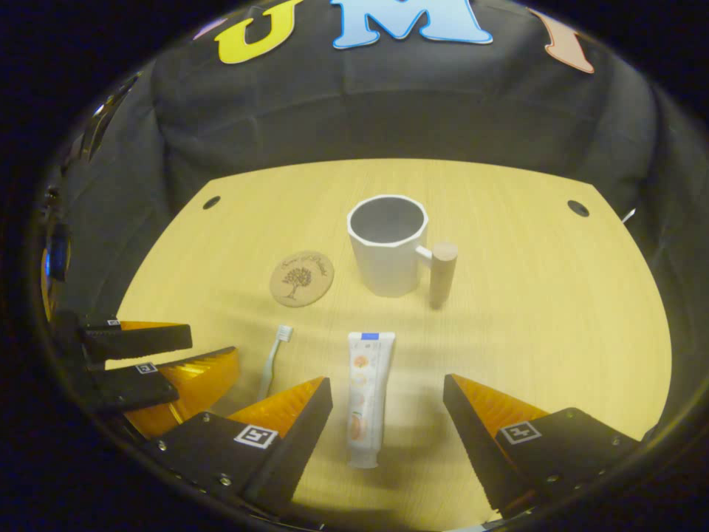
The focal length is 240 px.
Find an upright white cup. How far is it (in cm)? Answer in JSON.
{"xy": [388, 246], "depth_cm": 19.2}
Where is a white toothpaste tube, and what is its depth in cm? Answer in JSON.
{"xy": [367, 395], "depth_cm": 18.6}
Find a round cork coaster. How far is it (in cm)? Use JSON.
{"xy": [301, 278], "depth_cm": 28.7}
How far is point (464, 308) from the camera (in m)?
0.254
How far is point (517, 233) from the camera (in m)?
0.316
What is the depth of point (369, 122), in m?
0.416
